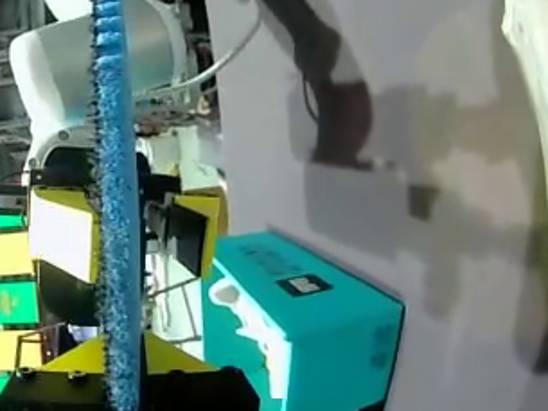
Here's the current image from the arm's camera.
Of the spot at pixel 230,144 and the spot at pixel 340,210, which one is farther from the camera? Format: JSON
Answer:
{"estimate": "spot at pixel 230,144"}
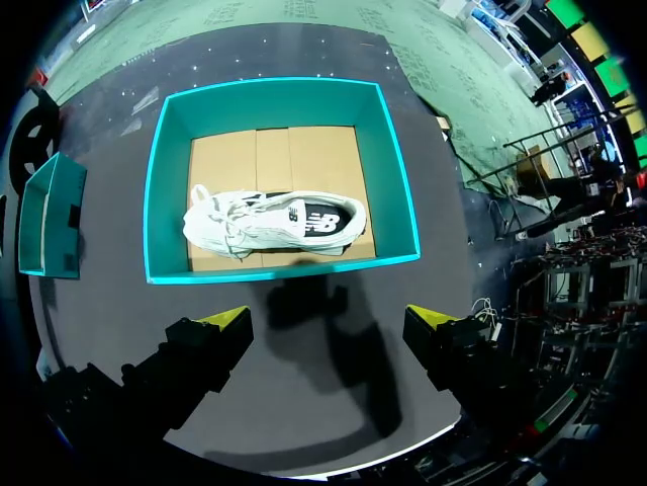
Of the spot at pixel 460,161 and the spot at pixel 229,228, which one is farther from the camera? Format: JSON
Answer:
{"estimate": "spot at pixel 460,161"}
